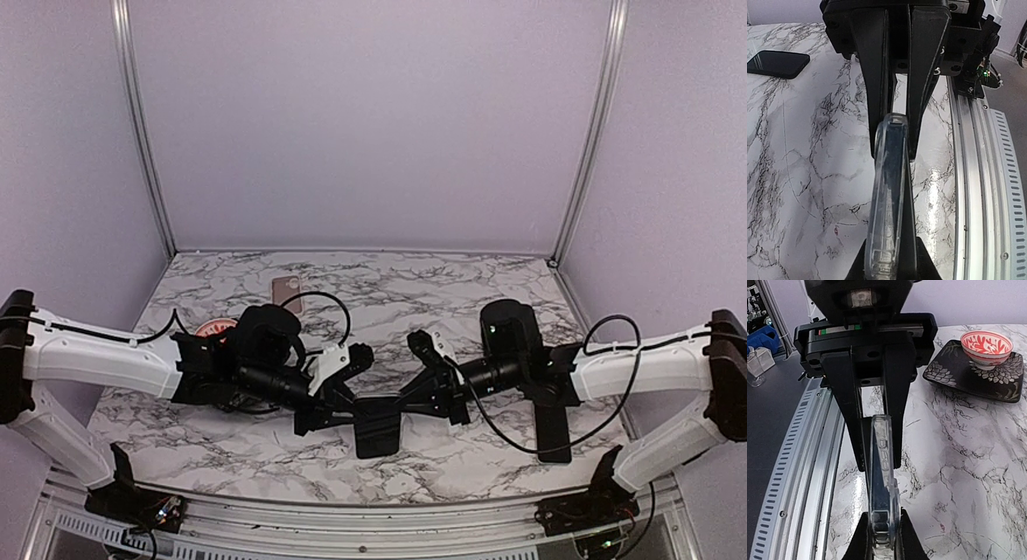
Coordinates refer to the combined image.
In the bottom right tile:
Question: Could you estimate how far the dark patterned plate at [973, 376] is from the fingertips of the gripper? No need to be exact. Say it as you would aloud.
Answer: Thirty-seven centimetres

